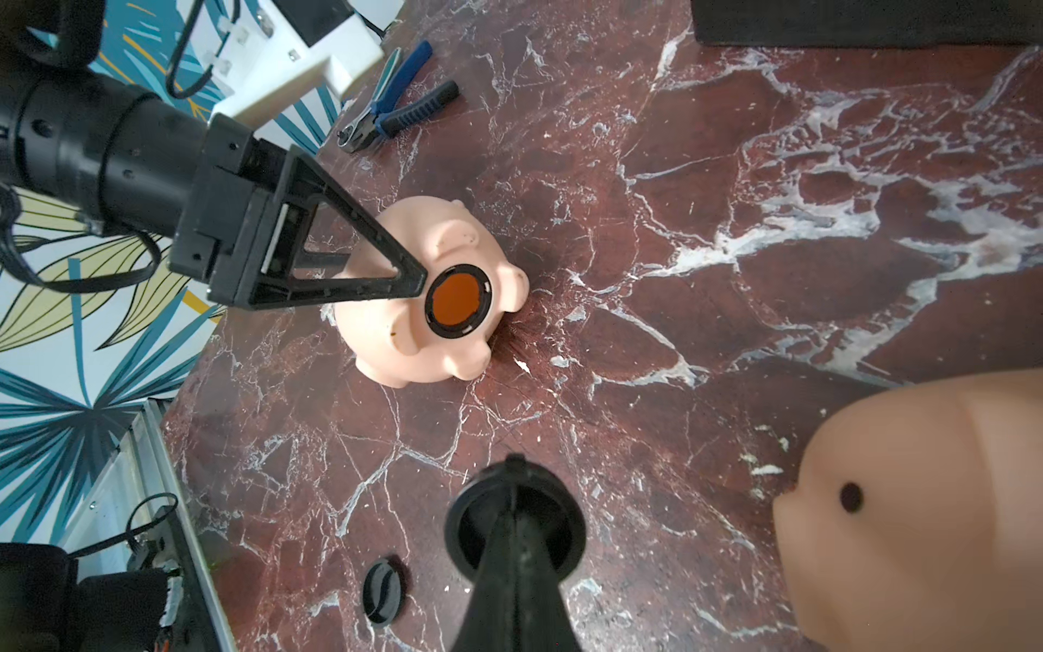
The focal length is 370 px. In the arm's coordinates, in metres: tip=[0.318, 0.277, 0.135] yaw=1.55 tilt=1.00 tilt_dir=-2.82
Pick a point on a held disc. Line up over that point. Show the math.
Held disc: pixel (472, 528)
Where the gripper would land: (620, 521)
Offset right in the picture ≈ -0.009 m
Offset up in the picture ≈ 0.001 m
Picture right, in the arm's axes = (cos(yaw), sin(yaw)) = (cos(1.55), sin(1.55)) = (0.021, 1.000)
Picture up, in the arm's axes = (-sin(yaw), cos(yaw)) = (-1.000, 0.021)
Move = offset right × picture right + offset up × picture up = -0.009 × (0.021, 1.000) + 0.001 × (-1.000, 0.021) = (-0.001, -0.009) m
Target = tip + move = (0.318, 0.277) + (-0.001, -0.009) = (0.317, 0.268) m
Length of the move = √((-0.001)² + (-0.009)²) = 0.009 m
Lined up already (within 0.02 m)? 0.009 < 0.02, so yes
